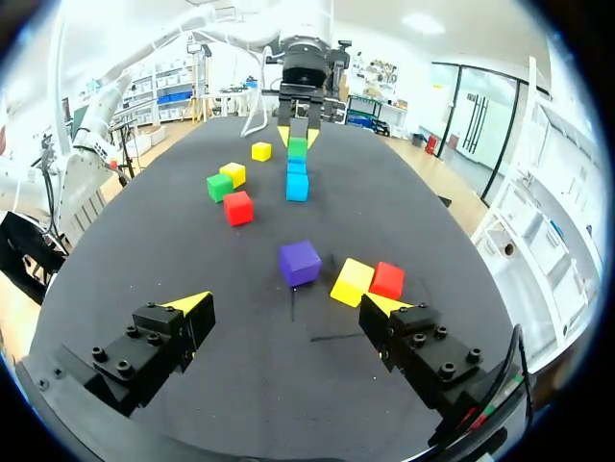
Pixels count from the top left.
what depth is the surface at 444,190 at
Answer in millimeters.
Depth: 2218 mm.
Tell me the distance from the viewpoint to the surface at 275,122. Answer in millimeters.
Estimated at 669 mm.
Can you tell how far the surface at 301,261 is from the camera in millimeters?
It's 180 mm away.
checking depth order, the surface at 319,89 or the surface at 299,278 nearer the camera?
The surface at 299,278 is closer to the camera.
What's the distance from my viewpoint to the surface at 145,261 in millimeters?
Roughly 189 mm from the viewpoint.
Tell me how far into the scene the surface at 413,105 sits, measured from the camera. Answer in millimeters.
3505 mm or so.
